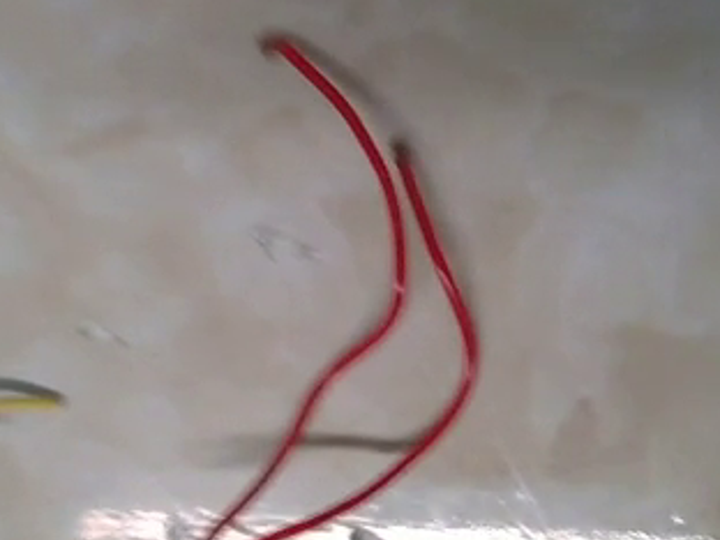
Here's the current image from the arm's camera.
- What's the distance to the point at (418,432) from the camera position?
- 8.0 inches
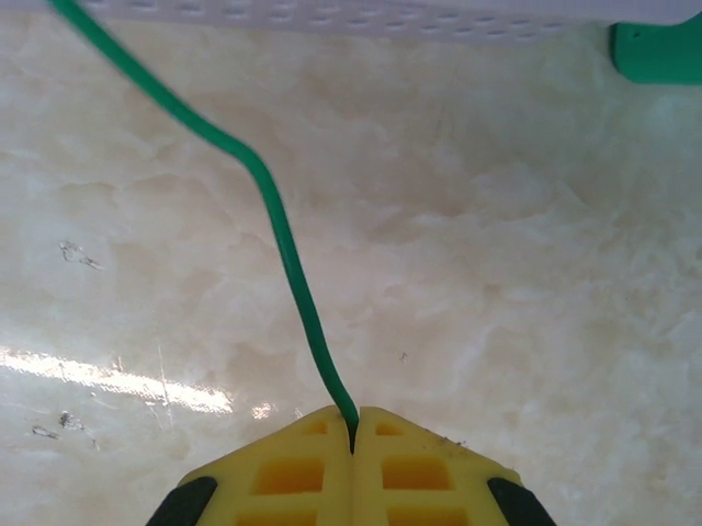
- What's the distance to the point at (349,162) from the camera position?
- 7.6 inches
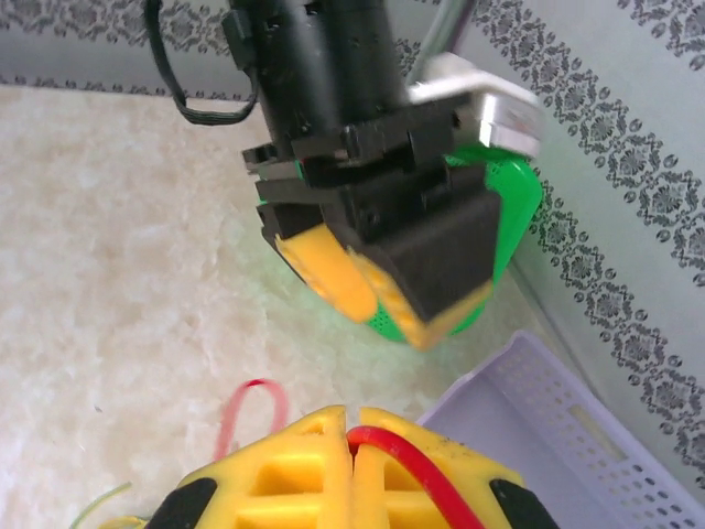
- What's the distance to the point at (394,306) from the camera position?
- 6.3 inches
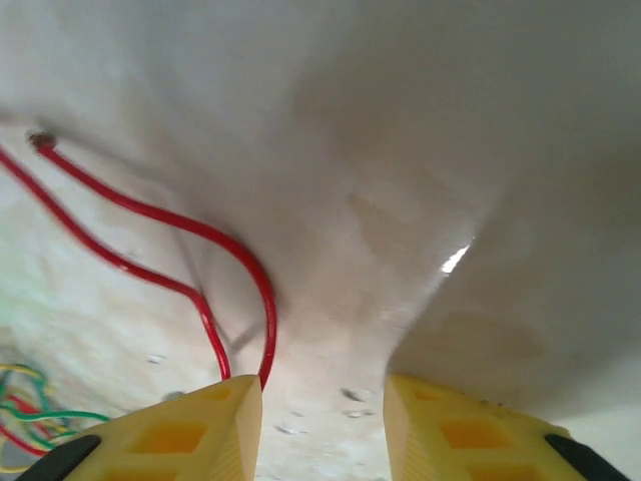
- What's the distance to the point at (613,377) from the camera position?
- 2.6 inches
